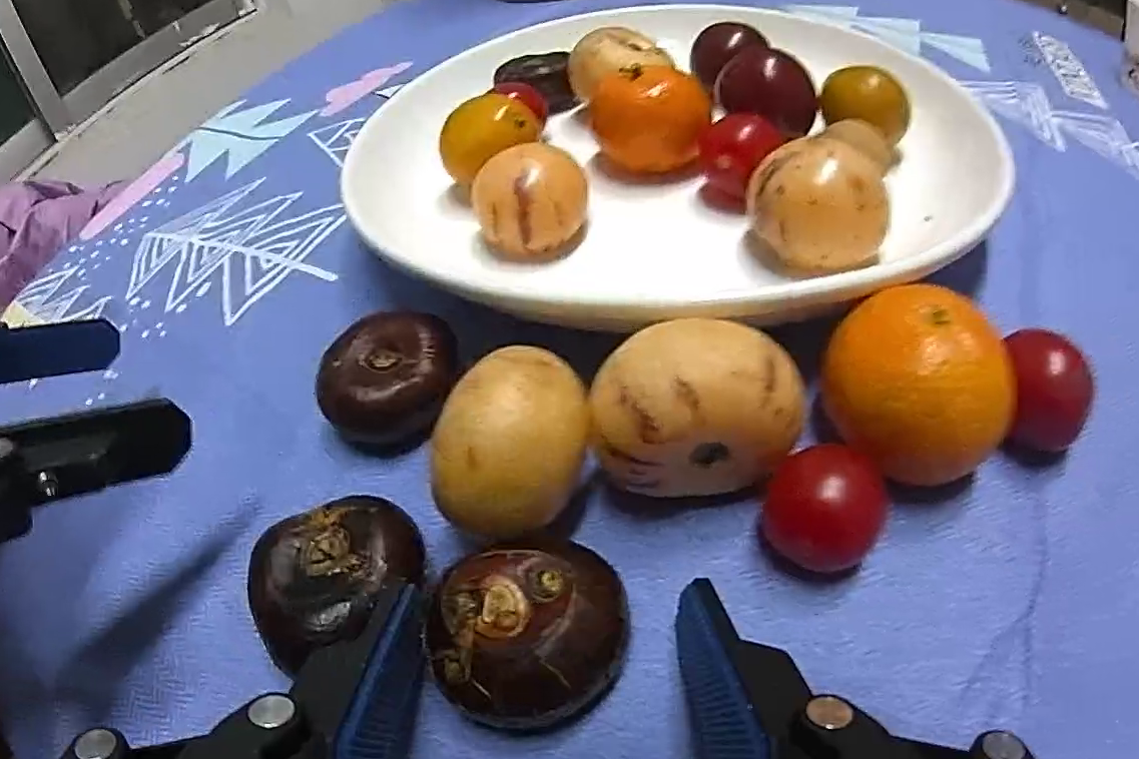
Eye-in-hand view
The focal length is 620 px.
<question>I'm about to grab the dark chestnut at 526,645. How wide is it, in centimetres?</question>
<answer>3.9 centimetres</answer>
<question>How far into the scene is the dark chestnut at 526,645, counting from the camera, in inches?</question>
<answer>4.2 inches</answer>
